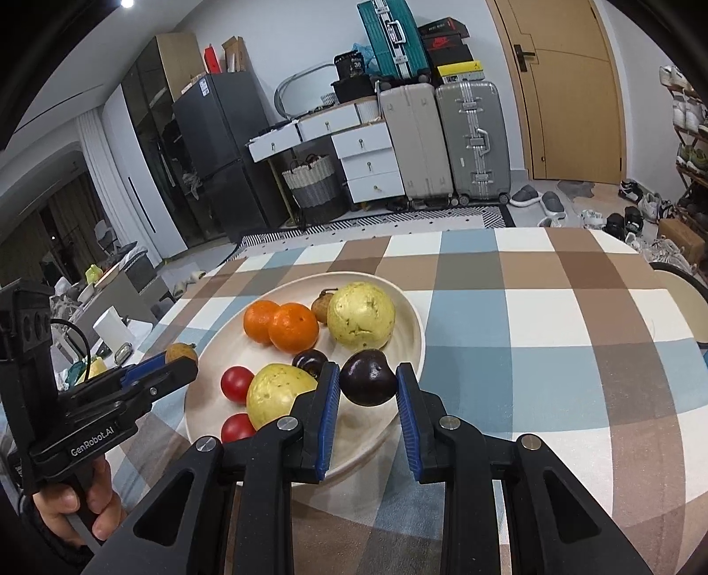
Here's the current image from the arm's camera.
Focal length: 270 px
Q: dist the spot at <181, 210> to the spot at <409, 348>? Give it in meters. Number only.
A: 3.061
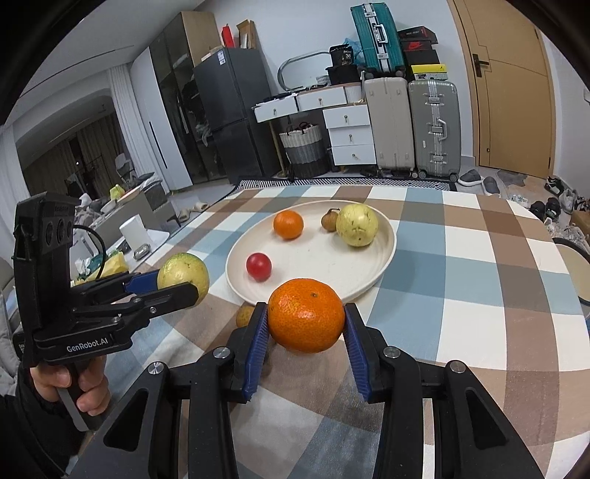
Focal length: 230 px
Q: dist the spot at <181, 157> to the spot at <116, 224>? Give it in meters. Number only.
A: 2.082
